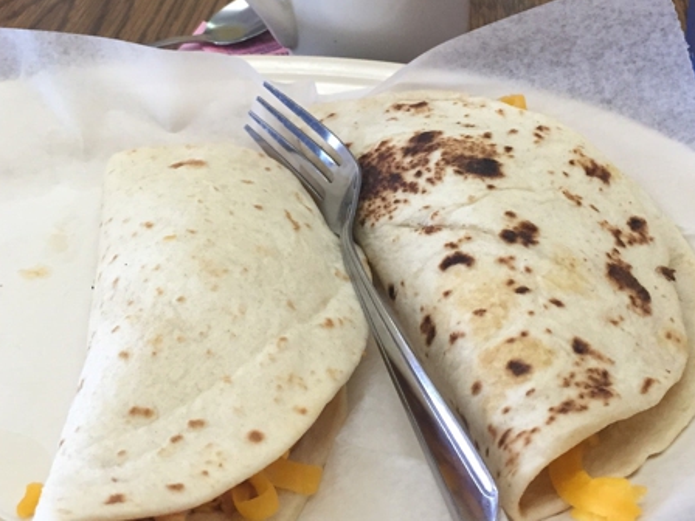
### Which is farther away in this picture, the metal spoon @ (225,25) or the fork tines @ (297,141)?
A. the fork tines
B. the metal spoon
B

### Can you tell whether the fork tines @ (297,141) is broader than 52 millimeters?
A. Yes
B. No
B

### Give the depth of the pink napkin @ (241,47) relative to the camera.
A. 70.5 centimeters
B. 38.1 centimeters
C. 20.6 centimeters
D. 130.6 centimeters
A

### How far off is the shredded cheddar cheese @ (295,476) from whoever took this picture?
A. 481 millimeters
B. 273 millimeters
A

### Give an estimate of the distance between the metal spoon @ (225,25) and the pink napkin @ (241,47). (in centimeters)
1.4 centimeters

